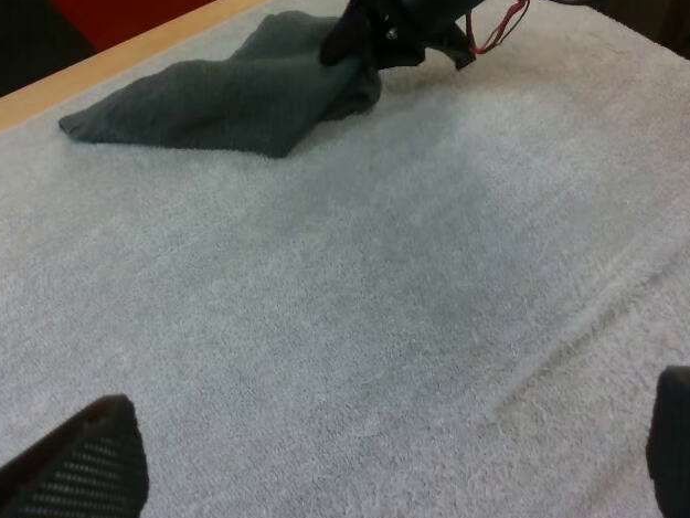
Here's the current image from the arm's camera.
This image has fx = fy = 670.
Q: In this picture, how far from the camera is point (x=368, y=138)?
1. 1983 mm
2. 558 mm
3. 1052 mm
4. 296 mm
A: 2
Q: the depth at point (x=276, y=117)?
1. 536 mm
2. 994 mm
A: 1
Q: Work out whether point (x=346, y=160) or point (x=487, y=296) is the more distant one.
1. point (x=346, y=160)
2. point (x=487, y=296)
A: 1
Q: What's the distance to point (x=477, y=286) from the camera position?
1. 902 mm
2. 470 mm
3. 1731 mm
A: 2
Q: If I drew a straight line from point (x=346, y=160) to point (x=487, y=296), how long would it be?
1. 344 mm
2. 164 mm
A: 2
Q: Could you estimate how far point (x=263, y=342) is from the camera?
1. 851 mm
2. 440 mm
3. 1646 mm
A: 2
Q: What's the camera's distance to point (x=369, y=433)?
1. 404 mm
2. 250 mm
A: 1
